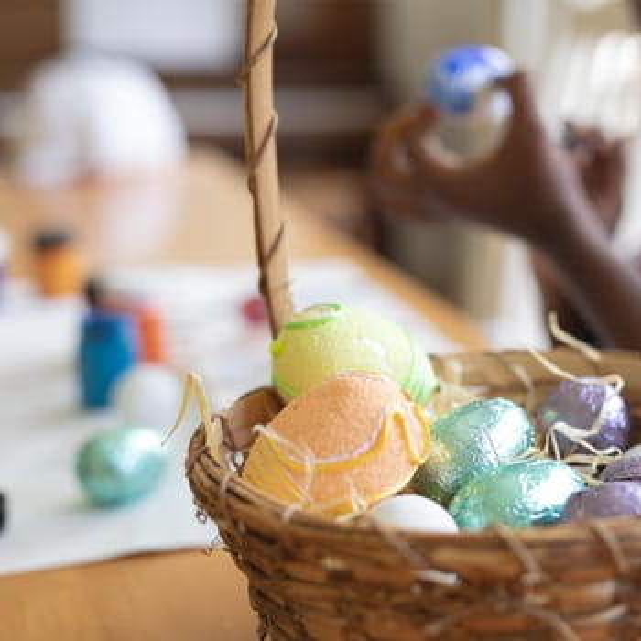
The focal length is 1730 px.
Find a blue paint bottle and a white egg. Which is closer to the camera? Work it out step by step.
Blue paint bottle: at (105, 354), depth ≈ 107.2 cm
White egg: at (412, 515), depth ≈ 61.9 cm
Compare the depths: 61.9 < 107.2
Answer: white egg
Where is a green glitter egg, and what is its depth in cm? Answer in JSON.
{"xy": [347, 350], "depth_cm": 71.0}
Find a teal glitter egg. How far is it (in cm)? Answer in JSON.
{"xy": [517, 495], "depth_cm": 63.3}
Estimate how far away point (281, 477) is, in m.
0.637
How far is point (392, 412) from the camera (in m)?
0.647
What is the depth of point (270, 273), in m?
0.747
